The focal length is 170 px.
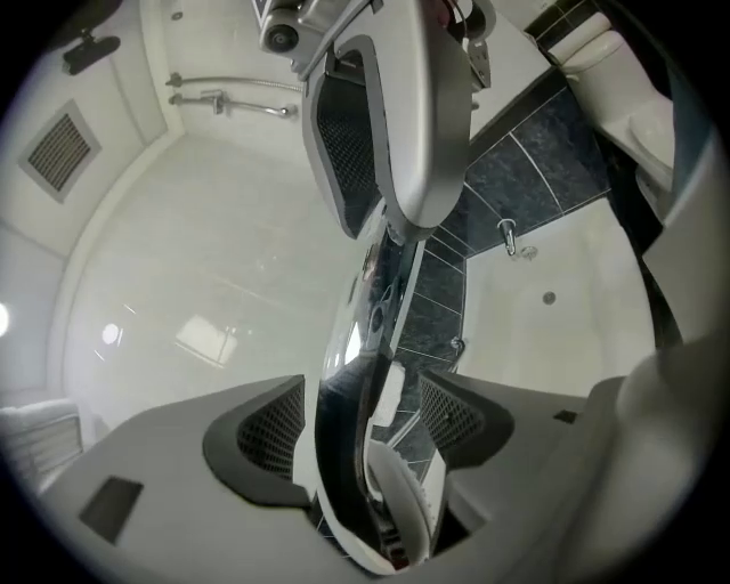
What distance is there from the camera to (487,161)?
0.40 m

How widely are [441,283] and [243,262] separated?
810 millimetres

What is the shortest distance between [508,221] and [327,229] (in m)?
0.74

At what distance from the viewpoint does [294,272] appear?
543 mm

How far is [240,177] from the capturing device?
53.3 cm

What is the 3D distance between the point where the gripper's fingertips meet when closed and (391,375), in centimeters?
51.2

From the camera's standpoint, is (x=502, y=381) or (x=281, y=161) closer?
(x=502, y=381)

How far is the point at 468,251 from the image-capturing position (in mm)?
834

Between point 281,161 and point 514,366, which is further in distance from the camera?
point 281,161

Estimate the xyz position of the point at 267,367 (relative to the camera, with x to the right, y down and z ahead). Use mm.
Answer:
(-280, 234, 451)

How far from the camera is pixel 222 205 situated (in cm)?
49.1

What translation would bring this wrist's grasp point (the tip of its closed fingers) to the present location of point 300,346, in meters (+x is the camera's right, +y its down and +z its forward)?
(-0.195, 0.122, 0.390)

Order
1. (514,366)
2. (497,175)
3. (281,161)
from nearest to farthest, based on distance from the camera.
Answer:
(497,175), (514,366), (281,161)

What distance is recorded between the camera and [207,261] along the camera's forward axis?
44.3cm

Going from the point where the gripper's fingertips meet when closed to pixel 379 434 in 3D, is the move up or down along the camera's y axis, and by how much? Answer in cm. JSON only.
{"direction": "down", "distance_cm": 46.8}

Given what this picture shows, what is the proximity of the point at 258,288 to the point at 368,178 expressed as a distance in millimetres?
513

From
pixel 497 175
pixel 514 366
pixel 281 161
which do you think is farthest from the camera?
pixel 281 161

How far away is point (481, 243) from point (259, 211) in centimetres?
98.9

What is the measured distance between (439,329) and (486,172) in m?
0.63

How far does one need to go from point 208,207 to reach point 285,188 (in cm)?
30.3

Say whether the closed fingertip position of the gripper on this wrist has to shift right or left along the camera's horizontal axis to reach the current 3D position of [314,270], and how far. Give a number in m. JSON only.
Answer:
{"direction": "left", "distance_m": 0.167}

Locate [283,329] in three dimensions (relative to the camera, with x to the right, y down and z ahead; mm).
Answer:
(-238, 122, 493)

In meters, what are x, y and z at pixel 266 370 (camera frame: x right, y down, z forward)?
(-0.283, 0.241, 0.448)

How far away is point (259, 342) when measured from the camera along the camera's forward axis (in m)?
0.46

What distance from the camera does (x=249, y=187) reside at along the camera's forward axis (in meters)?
0.54

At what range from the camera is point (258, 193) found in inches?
21.60
